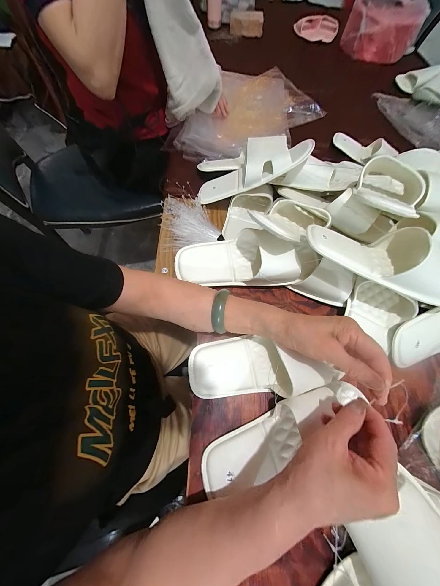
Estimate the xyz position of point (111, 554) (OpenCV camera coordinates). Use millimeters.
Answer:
(-114, 274, 203)

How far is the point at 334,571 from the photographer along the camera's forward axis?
8.54 inches

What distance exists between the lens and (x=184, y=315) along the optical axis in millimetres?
292

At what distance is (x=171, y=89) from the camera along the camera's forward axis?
0.520m

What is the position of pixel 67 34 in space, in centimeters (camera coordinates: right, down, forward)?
(-27.6, -46.9, 35.2)

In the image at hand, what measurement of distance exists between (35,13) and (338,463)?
31.62 inches

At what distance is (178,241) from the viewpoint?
43.4 centimetres

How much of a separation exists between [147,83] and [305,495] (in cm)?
85.6

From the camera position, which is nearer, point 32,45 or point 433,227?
point 433,227

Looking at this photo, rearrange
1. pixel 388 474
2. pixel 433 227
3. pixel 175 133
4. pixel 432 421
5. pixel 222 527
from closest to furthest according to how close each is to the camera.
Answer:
pixel 388 474 → pixel 222 527 → pixel 432 421 → pixel 433 227 → pixel 175 133

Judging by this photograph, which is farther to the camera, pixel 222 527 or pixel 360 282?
pixel 360 282

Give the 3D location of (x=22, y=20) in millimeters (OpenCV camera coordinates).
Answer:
(-1080, -1493, 1062)

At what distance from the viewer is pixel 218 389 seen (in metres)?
0.278

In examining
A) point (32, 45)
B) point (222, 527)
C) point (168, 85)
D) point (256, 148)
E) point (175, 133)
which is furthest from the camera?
point (32, 45)

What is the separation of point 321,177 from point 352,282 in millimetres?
239

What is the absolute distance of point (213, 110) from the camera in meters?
0.604

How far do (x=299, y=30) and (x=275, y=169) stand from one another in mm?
1281

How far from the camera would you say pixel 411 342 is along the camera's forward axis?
0.995ft

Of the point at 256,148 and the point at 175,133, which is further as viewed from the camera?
the point at 175,133

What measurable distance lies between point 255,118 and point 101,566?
0.933 metres

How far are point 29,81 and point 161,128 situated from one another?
1.470 metres

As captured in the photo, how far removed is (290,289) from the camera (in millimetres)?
360

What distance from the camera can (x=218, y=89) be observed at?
1.828ft
